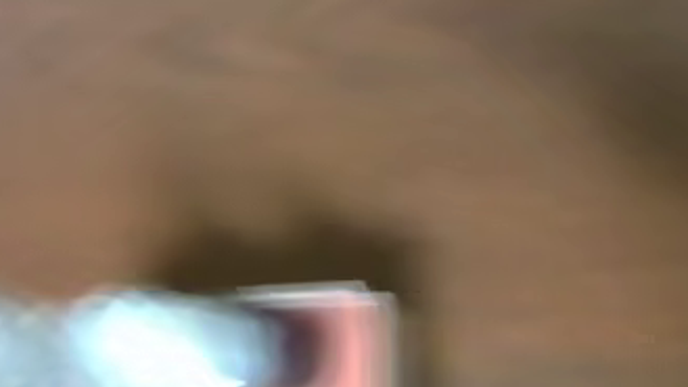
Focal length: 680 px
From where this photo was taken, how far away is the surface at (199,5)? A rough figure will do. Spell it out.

five hundred fifty millimetres

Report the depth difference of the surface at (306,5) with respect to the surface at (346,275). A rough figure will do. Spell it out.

seventy-five millimetres

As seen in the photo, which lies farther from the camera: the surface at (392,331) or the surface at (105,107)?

the surface at (105,107)

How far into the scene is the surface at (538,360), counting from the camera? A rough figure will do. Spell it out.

three hundred ninety-eight millimetres

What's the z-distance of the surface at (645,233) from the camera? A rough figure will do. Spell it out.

four hundred four millimetres

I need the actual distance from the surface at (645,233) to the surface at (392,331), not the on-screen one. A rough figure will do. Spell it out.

one hundred seventy-one millimetres

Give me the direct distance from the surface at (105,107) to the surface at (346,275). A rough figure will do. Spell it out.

two hundred twenty-eight millimetres

